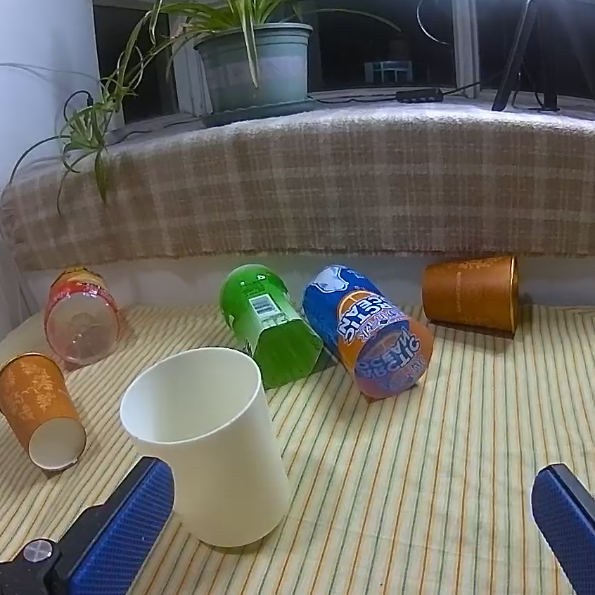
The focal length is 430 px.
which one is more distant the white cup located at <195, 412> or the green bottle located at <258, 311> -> Looks like the green bottle.
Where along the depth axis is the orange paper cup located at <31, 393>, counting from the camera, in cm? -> 26.7 centimeters, roughly.
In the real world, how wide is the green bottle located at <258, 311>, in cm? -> Approximately 5.0 centimeters.
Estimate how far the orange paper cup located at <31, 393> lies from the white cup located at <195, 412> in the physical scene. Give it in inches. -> About 6.3 inches, straight-line.
